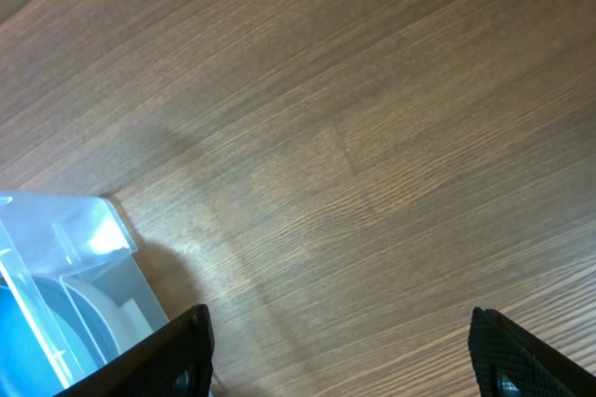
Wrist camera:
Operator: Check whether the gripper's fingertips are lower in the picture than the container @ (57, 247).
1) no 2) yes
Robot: 2) yes
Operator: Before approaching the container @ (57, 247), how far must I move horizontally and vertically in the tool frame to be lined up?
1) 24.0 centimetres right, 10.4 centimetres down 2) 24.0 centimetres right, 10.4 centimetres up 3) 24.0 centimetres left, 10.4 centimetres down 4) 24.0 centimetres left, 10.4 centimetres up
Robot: 3) 24.0 centimetres left, 10.4 centimetres down
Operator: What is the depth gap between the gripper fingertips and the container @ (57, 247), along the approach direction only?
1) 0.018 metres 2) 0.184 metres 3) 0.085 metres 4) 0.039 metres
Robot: 2) 0.184 metres
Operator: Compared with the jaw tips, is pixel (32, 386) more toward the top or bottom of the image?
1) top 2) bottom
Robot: 2) bottom
